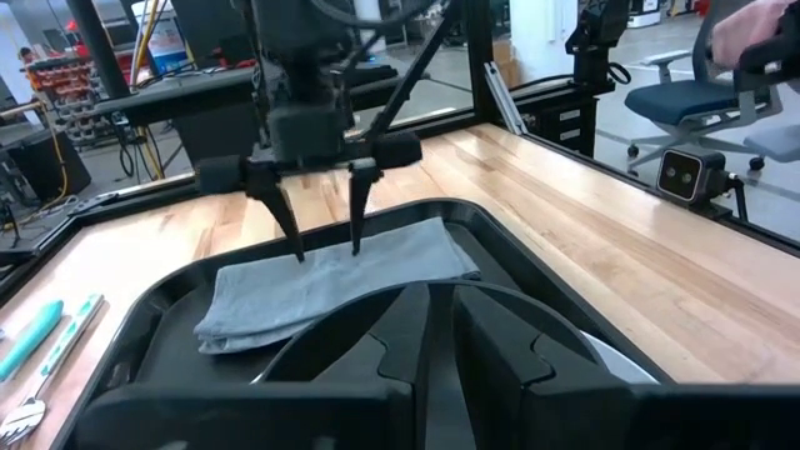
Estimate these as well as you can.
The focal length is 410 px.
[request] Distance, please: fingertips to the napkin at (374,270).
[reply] 26.2 cm
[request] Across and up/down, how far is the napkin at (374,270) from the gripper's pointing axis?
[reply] left: 3.8 cm, then down: 10.6 cm
